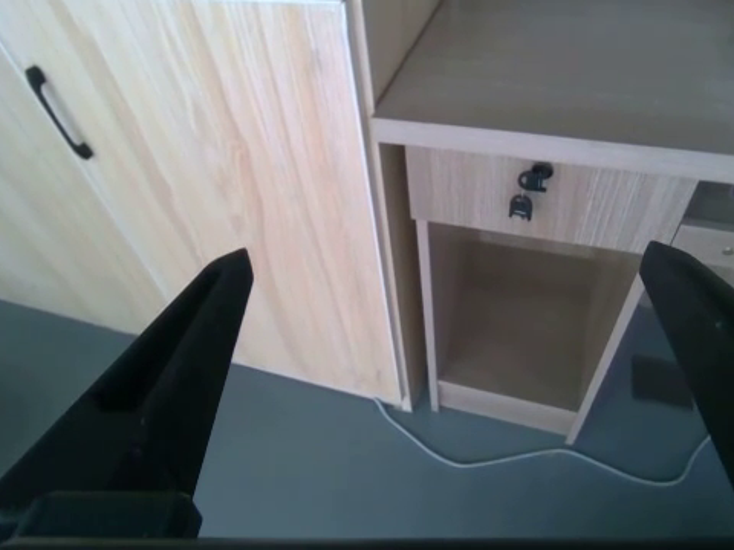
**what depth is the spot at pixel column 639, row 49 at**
0.549 meters.

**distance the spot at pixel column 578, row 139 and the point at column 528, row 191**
0.082 meters.

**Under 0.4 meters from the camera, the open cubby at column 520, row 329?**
No.

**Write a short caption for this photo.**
Gripper facing wooden office furniture

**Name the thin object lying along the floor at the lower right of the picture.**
It is a thin cable or cord.

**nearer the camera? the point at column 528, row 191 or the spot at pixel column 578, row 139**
The spot at pixel column 578, row 139.

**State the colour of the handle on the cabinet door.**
Black

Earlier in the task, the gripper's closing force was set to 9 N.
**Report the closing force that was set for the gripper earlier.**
The gripper's closing force was set to 9 N.

